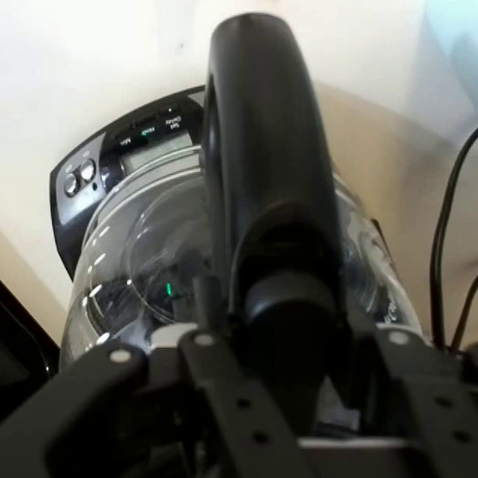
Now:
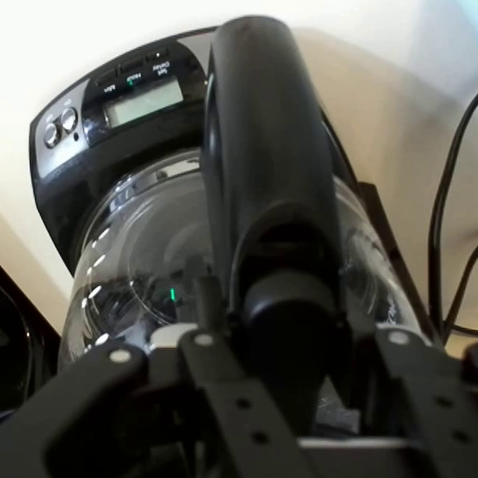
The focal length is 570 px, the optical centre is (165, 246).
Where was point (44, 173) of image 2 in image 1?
[65, 220]
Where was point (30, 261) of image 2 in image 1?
[48, 298]
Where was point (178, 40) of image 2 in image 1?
[188, 95]
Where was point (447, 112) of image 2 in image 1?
[443, 151]
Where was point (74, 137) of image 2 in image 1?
[92, 187]
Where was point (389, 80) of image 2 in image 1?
[386, 124]
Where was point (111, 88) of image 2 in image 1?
[127, 141]
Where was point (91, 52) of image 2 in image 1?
[105, 105]
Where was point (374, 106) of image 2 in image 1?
[373, 147]
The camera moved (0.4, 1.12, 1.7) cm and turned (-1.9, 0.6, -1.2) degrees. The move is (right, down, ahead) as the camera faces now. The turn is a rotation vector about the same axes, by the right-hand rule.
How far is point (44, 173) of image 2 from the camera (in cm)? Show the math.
Same point in image 1: (65, 220)
Lens distortion: small
Without the rotation = (65, 220) rotated by (1.9, -0.6, 1.2) degrees = (59, 199)
Disparity in y = 199 - 173 = 26 px
Pixels from centre = 199 - 246 = -47 px
Depth = (focal length * move down - pixels from centre * move ahead) / disparity = (570 * 1.12 - (-47) * 1.7) / 26 = (638.4 - (-79.9)) / 26 = 718.3 / 26 = 27.6 cm
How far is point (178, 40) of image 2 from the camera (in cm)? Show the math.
Same point in image 1: (188, 95)
Lens distortion: small
Without the rotation = (188, 95) rotated by (1.9, -0.6, 1.2) degrees = (186, 75)
Disparity in y = 75 - 40 = 35 px
Pixels from centre = 75 - 246 = -171 px
Depth = (focal length * move down - pixels from centre * move ahead) / disparity = (570 * 1.12 - (-171) * 1.7) / 35 = (638.4 - (-290.7)) / 35 = 929.1 / 35 = 26.5 cm
